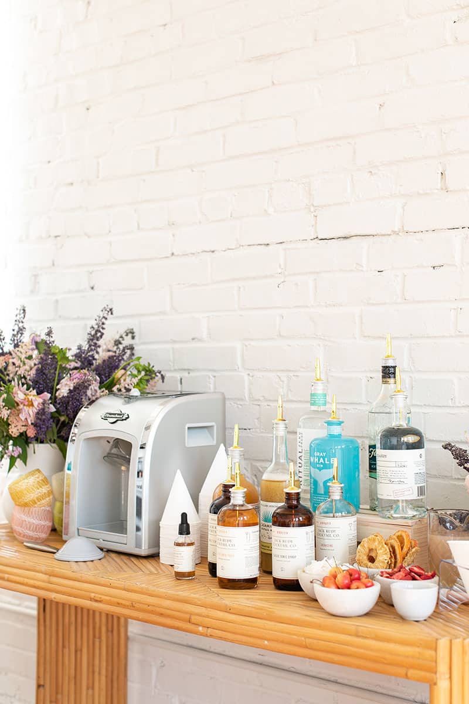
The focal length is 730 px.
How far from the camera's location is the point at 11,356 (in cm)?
162

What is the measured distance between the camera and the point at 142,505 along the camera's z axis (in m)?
1.38

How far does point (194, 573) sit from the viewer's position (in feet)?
4.17

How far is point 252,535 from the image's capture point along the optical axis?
1166 millimetres

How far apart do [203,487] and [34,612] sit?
0.90 m

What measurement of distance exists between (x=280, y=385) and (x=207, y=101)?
2.35 feet

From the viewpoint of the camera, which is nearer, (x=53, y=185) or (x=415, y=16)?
(x=415, y=16)

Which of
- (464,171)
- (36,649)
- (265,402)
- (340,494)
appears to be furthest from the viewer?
(36,649)

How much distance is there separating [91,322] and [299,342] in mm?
662

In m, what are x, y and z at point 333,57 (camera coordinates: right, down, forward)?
(0.21, -0.64, 1.57)

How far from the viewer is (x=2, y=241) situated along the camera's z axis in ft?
7.26

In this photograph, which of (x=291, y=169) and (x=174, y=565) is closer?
(x=174, y=565)

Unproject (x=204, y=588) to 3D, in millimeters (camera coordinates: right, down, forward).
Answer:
(-49, 385, 1184)

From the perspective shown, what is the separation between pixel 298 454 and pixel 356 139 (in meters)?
0.67

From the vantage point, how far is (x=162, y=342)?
1.86m

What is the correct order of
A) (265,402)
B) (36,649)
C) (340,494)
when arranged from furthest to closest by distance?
1. (36,649)
2. (265,402)
3. (340,494)

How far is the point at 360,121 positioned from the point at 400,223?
24 cm

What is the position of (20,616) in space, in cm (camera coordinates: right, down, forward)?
(-61, 75, 206)

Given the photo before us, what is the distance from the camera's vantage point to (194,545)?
129 cm

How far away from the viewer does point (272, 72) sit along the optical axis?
1.67 metres

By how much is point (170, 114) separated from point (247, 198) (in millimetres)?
334

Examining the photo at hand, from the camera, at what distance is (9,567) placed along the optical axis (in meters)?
1.40
